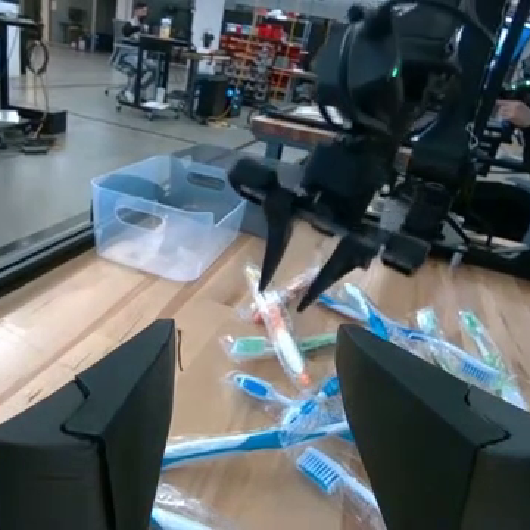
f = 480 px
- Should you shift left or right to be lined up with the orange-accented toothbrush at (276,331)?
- right
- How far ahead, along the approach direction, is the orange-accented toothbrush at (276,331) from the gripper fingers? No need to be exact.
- 29 cm
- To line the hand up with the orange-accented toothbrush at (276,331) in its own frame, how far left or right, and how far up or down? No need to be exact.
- 4 cm to the right, then 14 cm down
